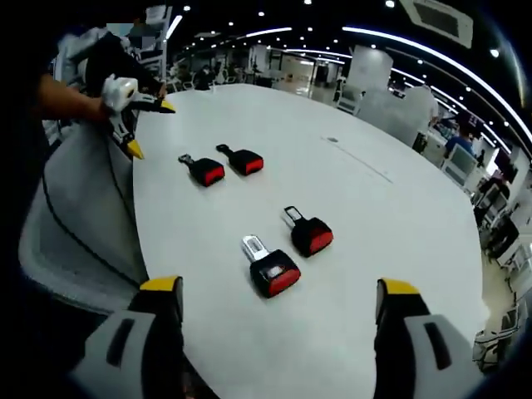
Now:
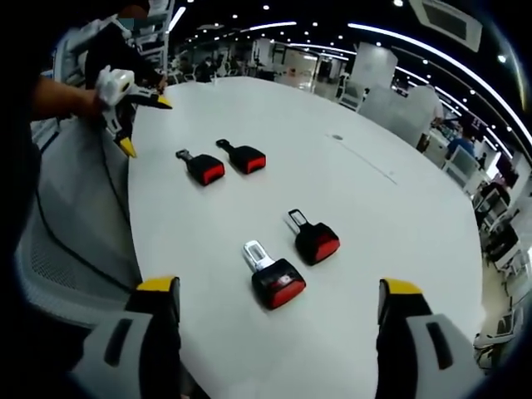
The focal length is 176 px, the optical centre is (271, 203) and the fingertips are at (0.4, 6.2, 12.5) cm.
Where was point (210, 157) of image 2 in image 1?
[211, 160]
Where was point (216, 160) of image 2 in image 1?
[216, 163]
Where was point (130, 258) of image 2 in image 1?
[136, 254]
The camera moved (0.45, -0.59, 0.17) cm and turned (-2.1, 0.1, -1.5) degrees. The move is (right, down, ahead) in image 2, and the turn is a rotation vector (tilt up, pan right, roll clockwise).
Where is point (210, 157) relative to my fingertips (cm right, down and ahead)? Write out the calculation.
Same point in image 1: (211, 160)
Lens distortion: small
With the camera's turn undone = (211, 160) rotated by (2.1, -0.1, 1.5) degrees = (211, 151)
Shift in y = 151 - 157 = -6 px, too small to triangulate
Depth by eye ~ 31.1 cm
Right of the camera ~ -11.6 cm
Down from the camera ~ -8.6 cm
From the fingertips = (right, down, depth) - fingertips = (-11.6, -8.6, 31.1) - (0.4, 6.2, 12.5) = (-12.0, -14.8, 18.6) cm
If I closed now, would that point be between the fingertips? no
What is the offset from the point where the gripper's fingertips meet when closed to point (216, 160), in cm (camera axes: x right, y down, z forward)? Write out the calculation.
Same point in image 1: (216, 163)
Lens distortion: small
With the camera's turn undone = (216, 163) rotated by (2.1, -0.1, 1.5) degrees = (216, 155)
Shift in y = 155 - 160 = -5 px, too small to triangulate
Depth by eye ~ 30.8 cm
Right of the camera ~ -10.3 cm
Down from the camera ~ -8.0 cm
From the fingertips = (right, down, depth) - fingertips = (-10.3, -8.0, 30.8) - (0.4, 6.2, 12.5) = (-10.7, -14.2, 18.3) cm
If I closed now, would that point be between the fingertips? no
